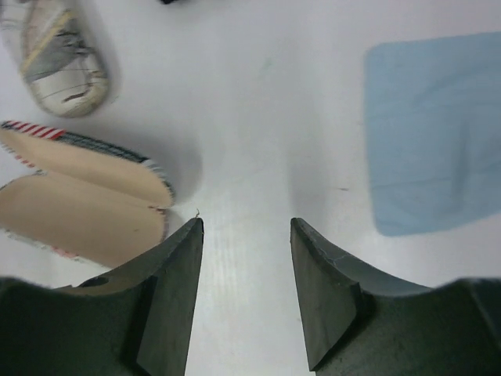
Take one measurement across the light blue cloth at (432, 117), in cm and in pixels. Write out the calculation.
Actual span: about 13.5 cm
Edge pixels: (432, 40), (432, 230)
Span in pixels = 230 - 40 = 190 px
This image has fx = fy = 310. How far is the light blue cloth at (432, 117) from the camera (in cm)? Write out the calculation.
Distance from the camera = focal length * actual span / span in pixels = 310 * 13.5 / 190 = 22.0 cm
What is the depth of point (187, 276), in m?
0.109
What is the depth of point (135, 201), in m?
0.260
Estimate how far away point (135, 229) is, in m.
0.252
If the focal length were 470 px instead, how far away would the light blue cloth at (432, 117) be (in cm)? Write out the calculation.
Distance from the camera = focal length * actual span / span in pixels = 470 * 13.5 / 190 = 33.4 cm
